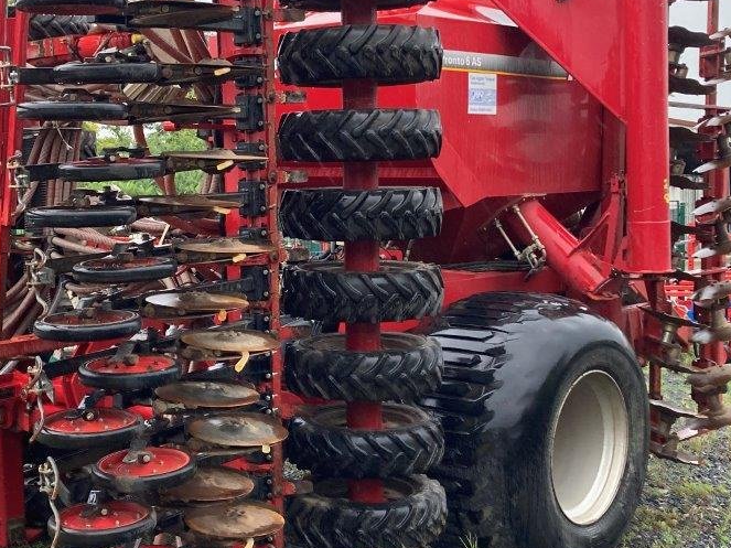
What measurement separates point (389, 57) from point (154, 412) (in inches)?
57.7

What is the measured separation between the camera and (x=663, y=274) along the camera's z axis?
19.0 ft

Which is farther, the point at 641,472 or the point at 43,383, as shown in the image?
the point at 641,472

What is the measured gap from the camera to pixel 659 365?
635cm

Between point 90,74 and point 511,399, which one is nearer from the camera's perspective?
point 90,74

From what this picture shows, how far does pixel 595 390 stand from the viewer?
5170 mm

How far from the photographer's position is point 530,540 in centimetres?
448

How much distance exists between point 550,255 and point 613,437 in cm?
90

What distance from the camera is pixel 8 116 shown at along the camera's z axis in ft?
13.4

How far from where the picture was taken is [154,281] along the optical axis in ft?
13.4

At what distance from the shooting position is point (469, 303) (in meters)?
4.93

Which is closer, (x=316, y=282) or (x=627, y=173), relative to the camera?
(x=316, y=282)

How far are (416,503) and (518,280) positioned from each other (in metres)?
1.86

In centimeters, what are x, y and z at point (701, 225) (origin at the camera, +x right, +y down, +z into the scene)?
(194, -28, 658)

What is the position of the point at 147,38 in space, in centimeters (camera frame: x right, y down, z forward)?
(-86, -93, 433)

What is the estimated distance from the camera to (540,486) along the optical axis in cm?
448

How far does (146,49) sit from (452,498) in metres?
2.23

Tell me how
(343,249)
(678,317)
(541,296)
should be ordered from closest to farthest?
(343,249), (541,296), (678,317)

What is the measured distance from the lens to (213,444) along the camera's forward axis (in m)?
3.71

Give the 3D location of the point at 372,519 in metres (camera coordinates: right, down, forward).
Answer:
(0.02, 0.84, 3.82)

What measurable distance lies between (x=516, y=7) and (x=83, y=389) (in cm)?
267

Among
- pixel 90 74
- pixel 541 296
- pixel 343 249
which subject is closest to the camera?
pixel 90 74

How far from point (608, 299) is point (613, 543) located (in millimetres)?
1329
